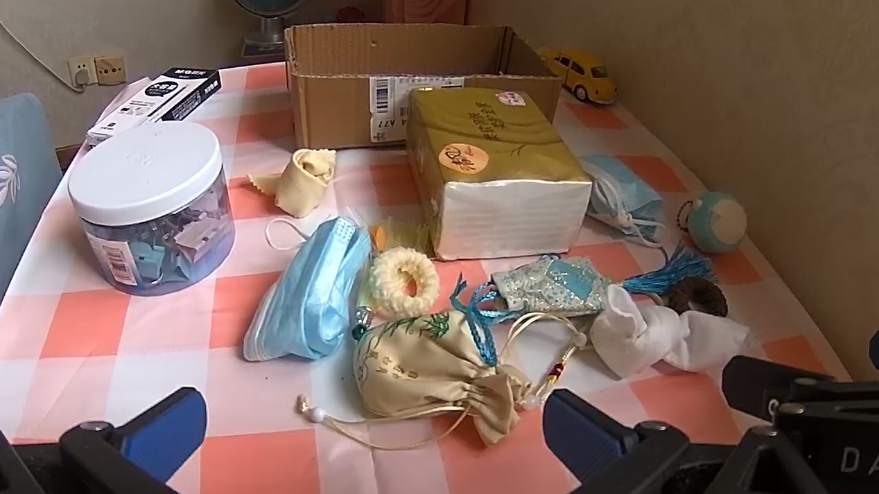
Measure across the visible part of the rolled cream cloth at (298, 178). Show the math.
Actual size ≈ 3.7 cm
Edge pixels: (289, 161), (315, 208)
Size in the image = √((315 - 289)² + (208 - 161)²) = 54 px
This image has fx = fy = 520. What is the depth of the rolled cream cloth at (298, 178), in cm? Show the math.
Depth = focal length × actual size / size in the image = 520 × 3.7 / 54 = 35.6 cm
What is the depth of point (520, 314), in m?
0.275
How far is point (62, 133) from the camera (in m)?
1.328
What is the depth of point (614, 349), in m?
0.248
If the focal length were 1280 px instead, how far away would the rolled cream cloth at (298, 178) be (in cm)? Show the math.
Depth = focal length × actual size / size in the image = 1280 × 3.7 / 54 = 87.7 cm
